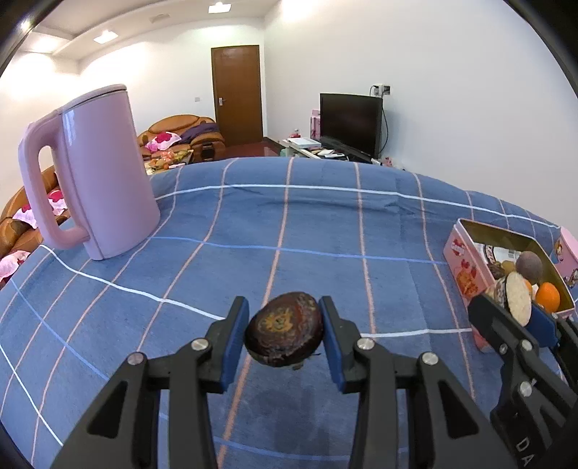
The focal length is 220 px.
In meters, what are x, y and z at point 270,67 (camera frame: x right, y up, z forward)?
(-0.215, 3.124, 2.914)

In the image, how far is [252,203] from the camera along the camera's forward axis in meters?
0.277

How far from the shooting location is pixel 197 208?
0.294 m

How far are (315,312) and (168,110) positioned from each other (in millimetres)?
4276

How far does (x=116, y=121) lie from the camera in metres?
0.174

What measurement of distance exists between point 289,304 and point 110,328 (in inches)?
6.84

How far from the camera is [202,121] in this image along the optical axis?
3.062m

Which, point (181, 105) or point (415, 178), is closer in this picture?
point (415, 178)

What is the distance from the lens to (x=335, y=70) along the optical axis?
155.9cm

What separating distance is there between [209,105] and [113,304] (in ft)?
13.779

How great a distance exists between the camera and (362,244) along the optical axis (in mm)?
237

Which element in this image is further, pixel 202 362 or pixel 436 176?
pixel 436 176

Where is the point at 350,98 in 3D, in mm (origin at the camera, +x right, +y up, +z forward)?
(512, 1111, 1323)

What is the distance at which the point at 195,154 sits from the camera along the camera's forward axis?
8.969ft

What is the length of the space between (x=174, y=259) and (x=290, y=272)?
129 millimetres

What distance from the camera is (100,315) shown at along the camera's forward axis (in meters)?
0.156

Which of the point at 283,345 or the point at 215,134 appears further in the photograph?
the point at 215,134

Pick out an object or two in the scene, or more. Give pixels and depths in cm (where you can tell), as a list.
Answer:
- pink kettle (97,173)
- blue checked cloth (325,224): 25.4 cm
- dark brown wrinkled fruit (285,328): 9.6 cm
